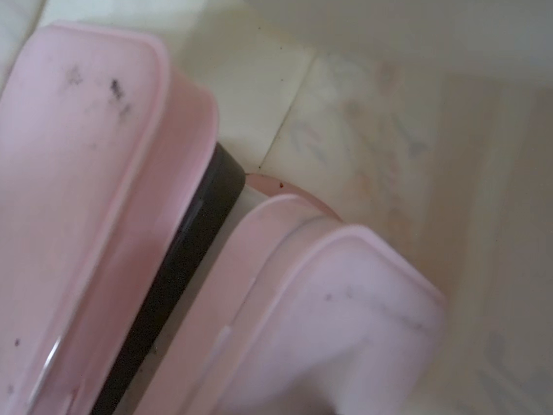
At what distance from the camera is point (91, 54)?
9.6 centimetres

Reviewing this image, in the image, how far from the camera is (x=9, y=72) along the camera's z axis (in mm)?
104

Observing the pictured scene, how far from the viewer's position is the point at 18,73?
0.10 m

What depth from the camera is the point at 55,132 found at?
9.5 cm

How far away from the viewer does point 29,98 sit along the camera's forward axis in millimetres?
100

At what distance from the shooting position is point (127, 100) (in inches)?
3.61

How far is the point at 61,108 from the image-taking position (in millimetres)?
95

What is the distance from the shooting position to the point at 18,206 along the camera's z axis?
9.5 cm
